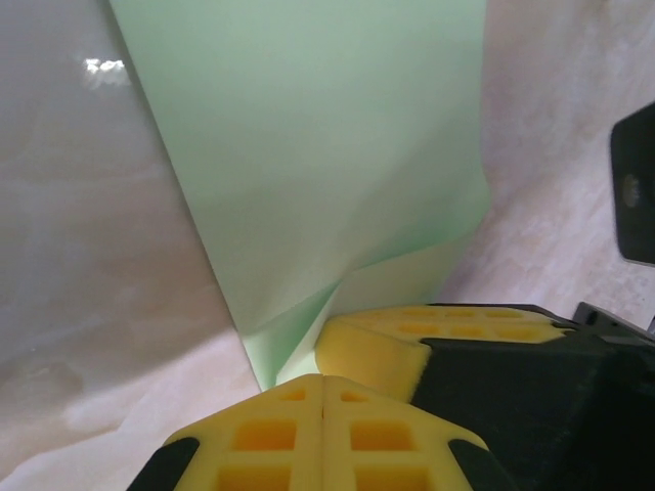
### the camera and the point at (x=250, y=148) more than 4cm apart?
Yes.

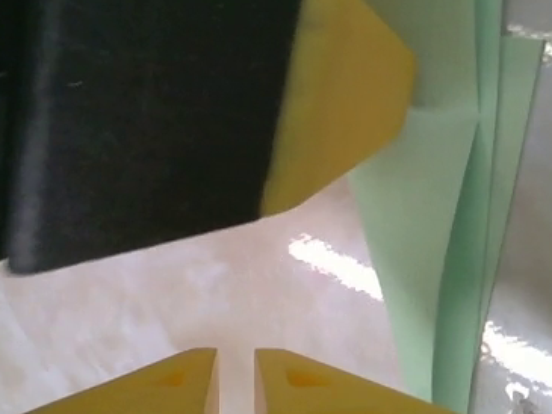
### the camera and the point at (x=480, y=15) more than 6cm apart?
Yes.

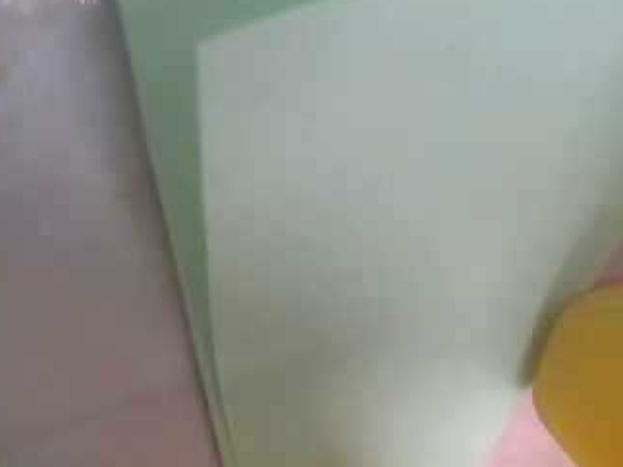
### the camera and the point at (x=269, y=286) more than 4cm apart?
Yes.

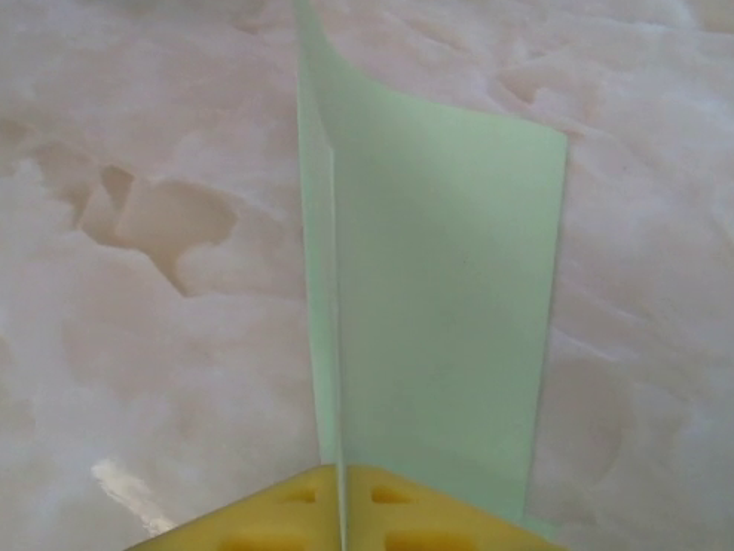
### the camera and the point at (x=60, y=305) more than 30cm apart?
No.

